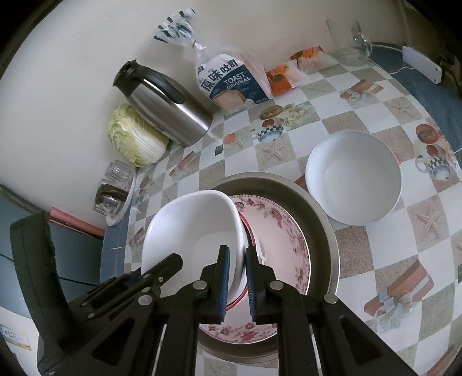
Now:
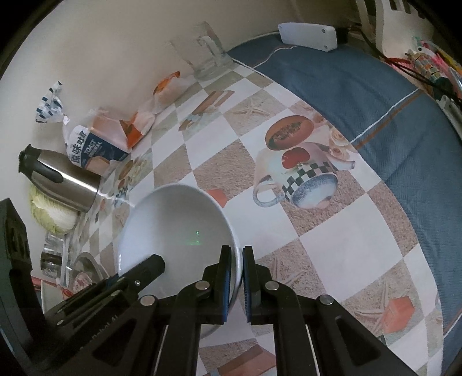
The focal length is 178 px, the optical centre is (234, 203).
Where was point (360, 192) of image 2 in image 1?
[458, 180]
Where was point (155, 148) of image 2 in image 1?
[316, 103]
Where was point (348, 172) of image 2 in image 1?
[453, 168]
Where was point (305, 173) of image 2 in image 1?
[437, 161]
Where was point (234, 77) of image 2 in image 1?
[377, 75]
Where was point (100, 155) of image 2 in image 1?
[239, 91]
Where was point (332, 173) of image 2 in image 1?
[447, 166]
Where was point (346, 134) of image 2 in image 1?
[452, 148]
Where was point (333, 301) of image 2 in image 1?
on the gripper
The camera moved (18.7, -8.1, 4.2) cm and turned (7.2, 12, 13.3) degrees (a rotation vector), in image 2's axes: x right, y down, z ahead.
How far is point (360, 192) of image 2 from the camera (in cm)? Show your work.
In image 1: (458, 180)
Lens distortion: too large to triangulate
Depth ≈ 11.6 cm
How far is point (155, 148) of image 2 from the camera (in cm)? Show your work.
In image 1: (316, 103)
Lens distortion: too large to triangulate
Depth ≈ 27.5 cm
